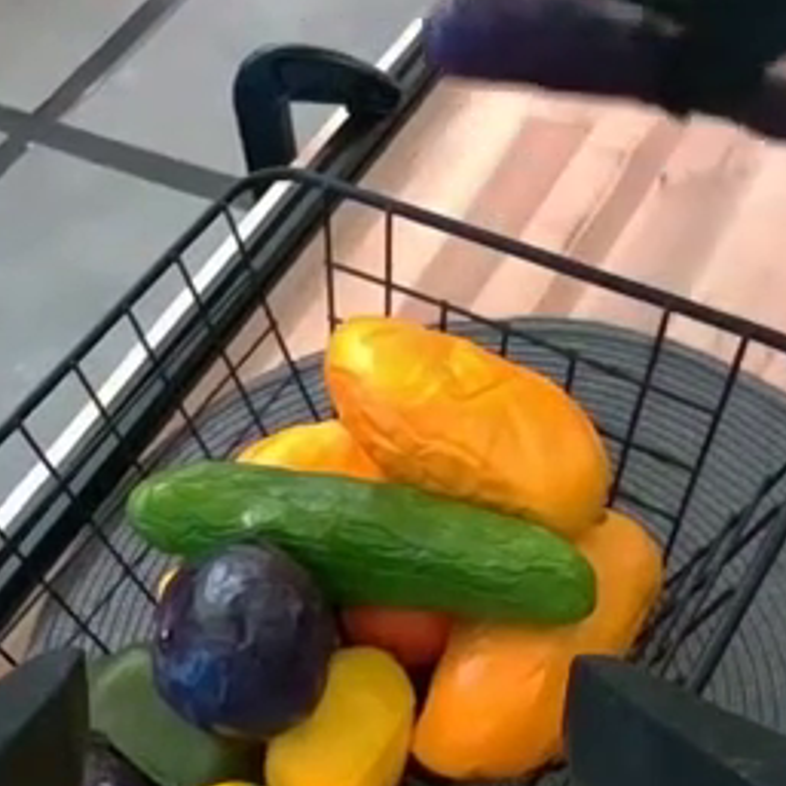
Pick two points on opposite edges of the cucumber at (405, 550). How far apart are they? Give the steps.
Physical span ≈ 16.4 cm
Opposite edges: (126, 504), (591, 581)
Span in the image = √((591 - 126)² + (581 - 504)²) = 471 px
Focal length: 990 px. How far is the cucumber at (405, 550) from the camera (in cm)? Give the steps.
Distance = focal length × physical span / span in the image = 990 × 16.4 / 471 = 34.5 cm
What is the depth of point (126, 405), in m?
0.471
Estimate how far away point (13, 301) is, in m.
1.824
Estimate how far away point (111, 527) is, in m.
0.450
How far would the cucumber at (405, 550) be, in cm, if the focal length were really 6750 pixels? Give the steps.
Distance = focal length × physical span / span in the image = 6750 × 16.4 / 471 = 235.0 cm
